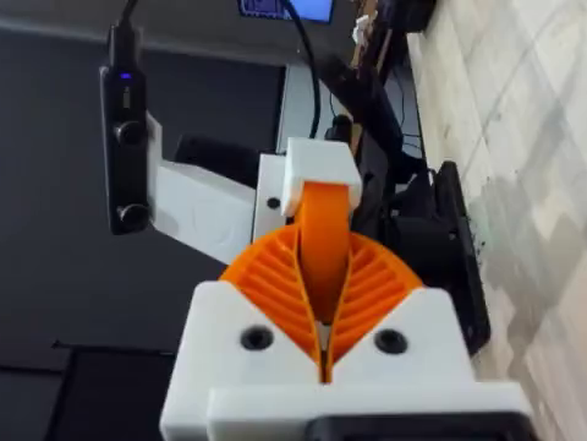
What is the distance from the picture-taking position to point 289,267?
0.561ft

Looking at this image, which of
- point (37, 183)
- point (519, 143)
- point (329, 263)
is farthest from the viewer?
point (37, 183)

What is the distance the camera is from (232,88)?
313.4 centimetres

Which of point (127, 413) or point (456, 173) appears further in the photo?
point (127, 413)

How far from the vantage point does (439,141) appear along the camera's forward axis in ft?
1.764

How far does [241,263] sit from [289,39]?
3424 millimetres

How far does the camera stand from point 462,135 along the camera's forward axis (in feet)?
1.527

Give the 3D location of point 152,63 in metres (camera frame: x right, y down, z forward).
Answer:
(-1.018, -1.137, 3.249)

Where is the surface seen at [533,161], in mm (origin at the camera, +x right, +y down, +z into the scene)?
(180, -44, 327)

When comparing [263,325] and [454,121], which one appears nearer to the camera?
[263,325]

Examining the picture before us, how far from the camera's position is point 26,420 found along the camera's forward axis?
1949 mm

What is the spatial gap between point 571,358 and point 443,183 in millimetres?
247

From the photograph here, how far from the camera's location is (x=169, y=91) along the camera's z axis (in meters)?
3.095

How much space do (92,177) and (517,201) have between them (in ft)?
8.695

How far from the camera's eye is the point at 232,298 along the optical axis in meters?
0.152

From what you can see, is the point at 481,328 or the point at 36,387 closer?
the point at 481,328

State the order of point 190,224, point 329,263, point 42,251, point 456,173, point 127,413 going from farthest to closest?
1. point 42,251
2. point 127,413
3. point 456,173
4. point 190,224
5. point 329,263

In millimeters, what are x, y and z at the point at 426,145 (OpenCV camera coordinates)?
(176, -100, 586)

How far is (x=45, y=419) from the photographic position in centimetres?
195.3

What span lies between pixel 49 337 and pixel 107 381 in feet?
1.340

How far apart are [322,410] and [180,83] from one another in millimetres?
3301

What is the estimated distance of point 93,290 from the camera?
7.395 ft

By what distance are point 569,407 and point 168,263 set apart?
224.2 cm
